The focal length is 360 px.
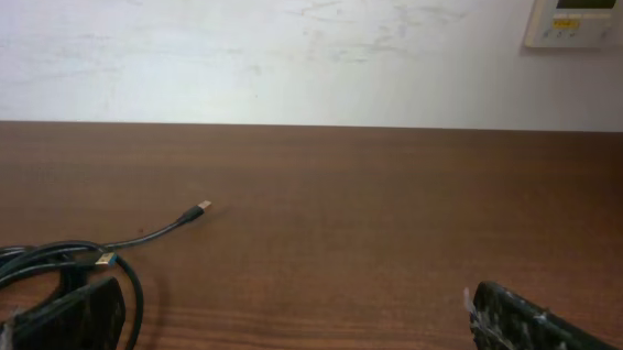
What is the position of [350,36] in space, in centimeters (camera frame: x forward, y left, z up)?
(55.4, -6.0, 21.6)

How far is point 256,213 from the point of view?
414mm

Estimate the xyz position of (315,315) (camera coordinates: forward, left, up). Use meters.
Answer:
(0.295, -0.003, -0.116)

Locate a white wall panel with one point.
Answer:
[588,10]

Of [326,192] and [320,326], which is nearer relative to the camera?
[320,326]

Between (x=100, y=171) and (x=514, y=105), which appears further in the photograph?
(x=514, y=105)

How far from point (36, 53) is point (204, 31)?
0.28m

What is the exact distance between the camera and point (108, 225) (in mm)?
390

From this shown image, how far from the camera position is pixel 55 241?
1.192 ft

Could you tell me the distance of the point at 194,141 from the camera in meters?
0.58

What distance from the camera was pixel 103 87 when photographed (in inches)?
23.12

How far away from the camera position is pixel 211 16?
537mm

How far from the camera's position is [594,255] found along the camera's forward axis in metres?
0.37

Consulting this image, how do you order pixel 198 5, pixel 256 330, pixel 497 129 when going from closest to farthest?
pixel 256 330 → pixel 198 5 → pixel 497 129

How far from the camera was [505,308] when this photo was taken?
8.2 cm

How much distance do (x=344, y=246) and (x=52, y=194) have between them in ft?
1.22

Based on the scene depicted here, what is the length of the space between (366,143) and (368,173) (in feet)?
0.32

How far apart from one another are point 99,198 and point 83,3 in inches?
12.39
